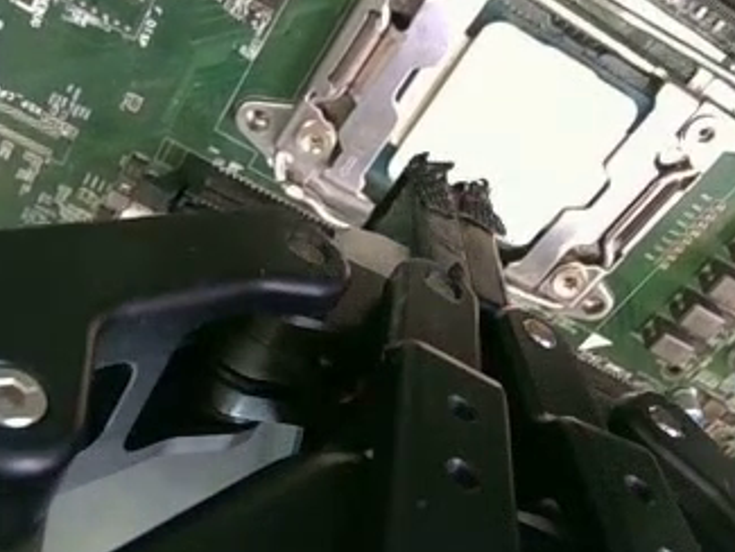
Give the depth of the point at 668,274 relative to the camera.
About 21.7 centimeters
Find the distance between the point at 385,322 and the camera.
About 11.4 centimeters
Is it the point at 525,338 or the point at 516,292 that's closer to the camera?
The point at 525,338
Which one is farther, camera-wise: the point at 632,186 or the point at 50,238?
The point at 632,186
